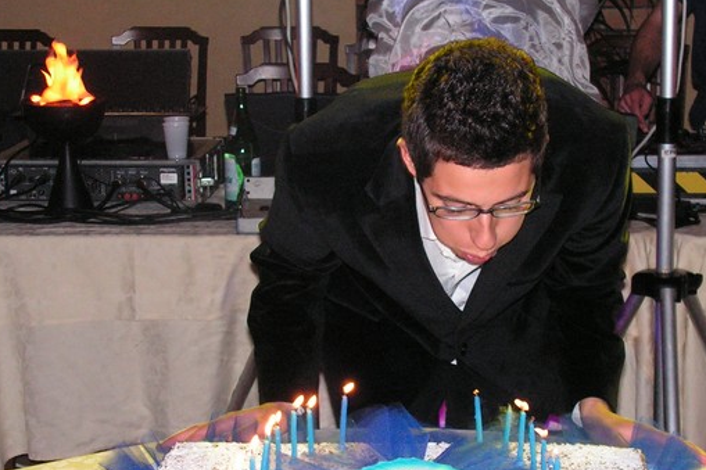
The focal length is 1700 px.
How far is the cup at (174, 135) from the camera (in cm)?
420.0
